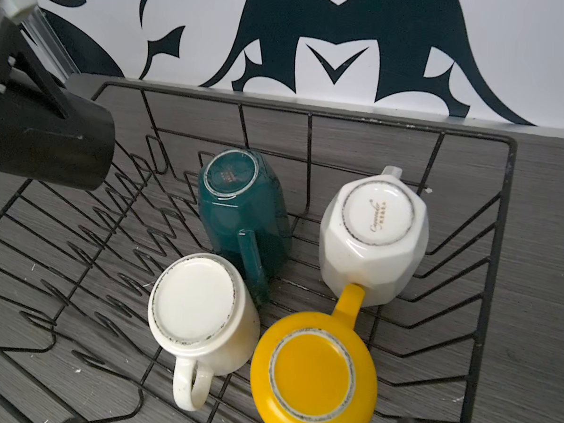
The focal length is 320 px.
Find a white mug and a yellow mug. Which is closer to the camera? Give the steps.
White mug: at (202, 313), depth: about 24.8 cm
Yellow mug: at (312, 364), depth: about 19.7 cm
Comparison: 19.7 < 24.8
Closer to the camera: yellow mug
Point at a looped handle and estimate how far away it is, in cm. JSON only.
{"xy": [189, 395], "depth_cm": 24.4}
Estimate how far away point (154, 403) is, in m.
0.33
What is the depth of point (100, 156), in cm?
29.3
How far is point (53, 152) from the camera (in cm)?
26.3
